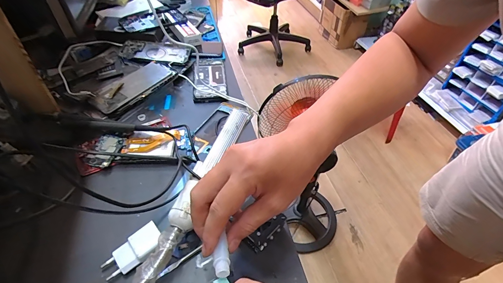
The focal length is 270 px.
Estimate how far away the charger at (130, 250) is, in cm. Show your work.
Edge pixels: (106, 279), (160, 232)
True size ≈ 8.7 cm
Size in pixels = √((160 − 106)² + (279 − 232)²) = 72 px
Distance = focal length × true size ÷ size in pixels = 270 × 8.7 ÷ 72 = 32.6 cm
